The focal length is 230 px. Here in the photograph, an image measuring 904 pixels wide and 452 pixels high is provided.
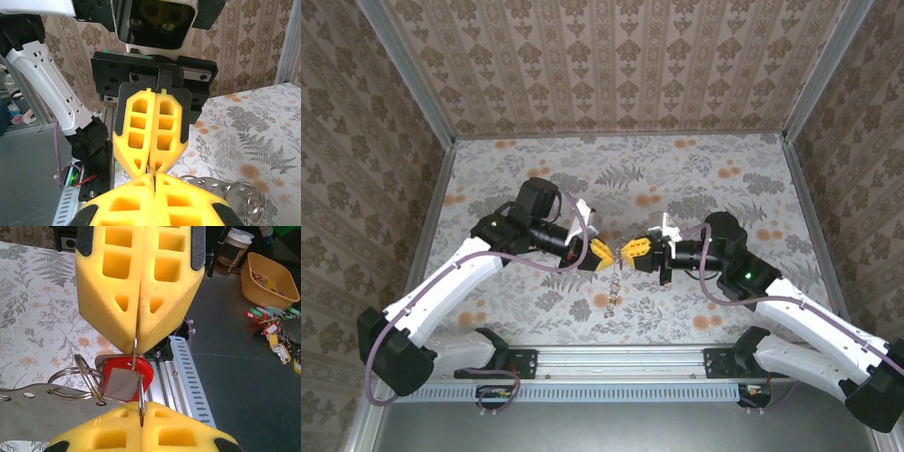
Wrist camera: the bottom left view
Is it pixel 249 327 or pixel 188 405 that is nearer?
pixel 188 405

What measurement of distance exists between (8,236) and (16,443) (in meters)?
0.573

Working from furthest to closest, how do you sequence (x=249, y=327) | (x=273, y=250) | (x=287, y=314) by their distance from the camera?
1. (x=273, y=250)
2. (x=287, y=314)
3. (x=249, y=327)

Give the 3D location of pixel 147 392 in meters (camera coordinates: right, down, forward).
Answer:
(-0.006, 0.095, 0.419)

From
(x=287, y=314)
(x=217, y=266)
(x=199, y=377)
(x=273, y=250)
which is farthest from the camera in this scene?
(x=273, y=250)

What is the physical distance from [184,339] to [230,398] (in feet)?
0.516

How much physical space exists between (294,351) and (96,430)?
0.653m

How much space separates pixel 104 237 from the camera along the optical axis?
0.278 feet

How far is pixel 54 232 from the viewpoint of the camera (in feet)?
0.446

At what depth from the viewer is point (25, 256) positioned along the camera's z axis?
0.551 metres

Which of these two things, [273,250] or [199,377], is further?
[273,250]

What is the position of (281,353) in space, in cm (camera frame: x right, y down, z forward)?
(32.5, 3.4, 59.5)

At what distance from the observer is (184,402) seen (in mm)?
430

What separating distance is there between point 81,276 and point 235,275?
32.94 inches

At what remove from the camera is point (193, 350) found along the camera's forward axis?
1.718 feet

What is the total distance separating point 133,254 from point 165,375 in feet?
1.265

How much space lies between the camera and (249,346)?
0.593m

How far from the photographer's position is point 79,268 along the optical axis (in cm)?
8.2

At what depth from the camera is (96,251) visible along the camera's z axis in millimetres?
83

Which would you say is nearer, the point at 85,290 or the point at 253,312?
the point at 85,290

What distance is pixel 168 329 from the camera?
0.321ft

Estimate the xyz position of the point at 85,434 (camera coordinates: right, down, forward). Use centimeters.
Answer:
(-1.9, 2.8, 6.8)

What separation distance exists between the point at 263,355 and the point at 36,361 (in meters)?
0.512
